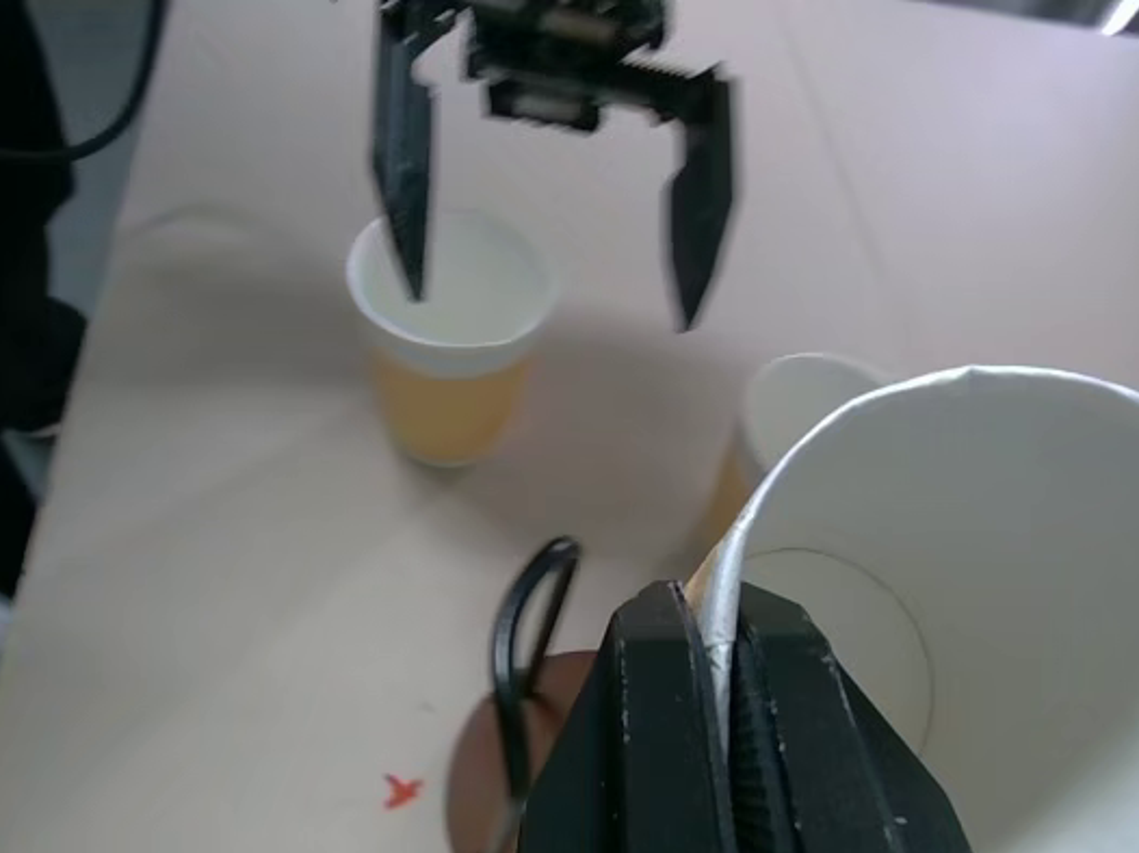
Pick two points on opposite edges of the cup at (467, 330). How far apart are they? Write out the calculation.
Actual size ≈ 6.5 cm
Edges: (370, 355), (551, 309)
Size in pixels = sqrt((551 - 370)^2 + (355 - 309)^2) = 187 px
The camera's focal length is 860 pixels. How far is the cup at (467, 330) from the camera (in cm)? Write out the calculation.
Distance = focal length * actual size / size in pixels = 860 * 6.5 / 187 = 29.9 cm
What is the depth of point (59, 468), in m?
0.320
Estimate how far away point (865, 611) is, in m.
0.146
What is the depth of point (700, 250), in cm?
23.5
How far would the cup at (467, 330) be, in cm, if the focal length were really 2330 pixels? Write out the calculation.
Distance = focal length * actual size / size in pixels = 2330 * 6.5 / 187 = 81.0 cm
